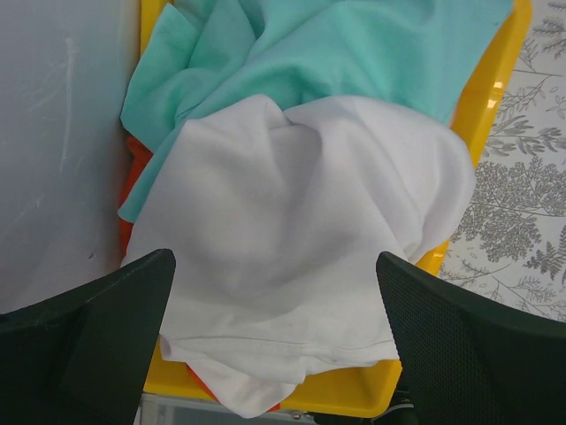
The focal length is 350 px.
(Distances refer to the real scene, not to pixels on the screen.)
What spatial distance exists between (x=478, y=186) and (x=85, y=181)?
1.070 ft

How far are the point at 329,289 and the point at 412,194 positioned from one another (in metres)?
0.076

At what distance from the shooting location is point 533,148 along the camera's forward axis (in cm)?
31.1

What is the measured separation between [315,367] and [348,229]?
137mm

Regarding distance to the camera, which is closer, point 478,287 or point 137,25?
point 137,25

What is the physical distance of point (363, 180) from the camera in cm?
16.4

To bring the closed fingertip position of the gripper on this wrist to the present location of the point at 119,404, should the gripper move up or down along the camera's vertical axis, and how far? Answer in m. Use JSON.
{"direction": "down", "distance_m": 0.038}

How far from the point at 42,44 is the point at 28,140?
40 mm

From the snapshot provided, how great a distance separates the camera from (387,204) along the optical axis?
0.596 ft

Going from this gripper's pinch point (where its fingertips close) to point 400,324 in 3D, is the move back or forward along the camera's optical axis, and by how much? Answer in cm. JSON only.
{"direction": "back", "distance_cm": 2.9}

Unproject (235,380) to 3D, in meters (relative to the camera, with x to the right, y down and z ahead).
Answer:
(-0.035, 0.142, 0.297)

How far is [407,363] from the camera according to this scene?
11.4 cm

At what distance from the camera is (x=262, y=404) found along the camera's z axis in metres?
0.308

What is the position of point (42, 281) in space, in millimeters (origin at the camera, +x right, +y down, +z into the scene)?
(-118, 33, 173)

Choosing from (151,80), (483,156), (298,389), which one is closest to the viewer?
(151,80)

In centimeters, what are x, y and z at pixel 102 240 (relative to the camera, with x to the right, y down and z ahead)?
(-11.8, 1.7, 23.3)

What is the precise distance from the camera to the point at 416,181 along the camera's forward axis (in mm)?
205

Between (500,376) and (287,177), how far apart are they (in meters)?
0.110

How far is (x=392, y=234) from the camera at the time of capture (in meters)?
0.185

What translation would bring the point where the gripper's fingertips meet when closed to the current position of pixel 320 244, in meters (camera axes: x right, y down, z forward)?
(0.024, -0.003, 0.025)

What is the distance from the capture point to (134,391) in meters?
0.111

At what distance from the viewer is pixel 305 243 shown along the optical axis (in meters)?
0.174

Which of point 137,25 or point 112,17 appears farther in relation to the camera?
point 137,25

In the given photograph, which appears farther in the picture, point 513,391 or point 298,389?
point 298,389

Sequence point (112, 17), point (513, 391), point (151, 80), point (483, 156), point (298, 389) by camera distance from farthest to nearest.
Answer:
point (298, 389) > point (483, 156) > point (151, 80) > point (112, 17) > point (513, 391)

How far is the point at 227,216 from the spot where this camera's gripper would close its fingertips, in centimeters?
3.6

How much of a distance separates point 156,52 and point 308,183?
143mm
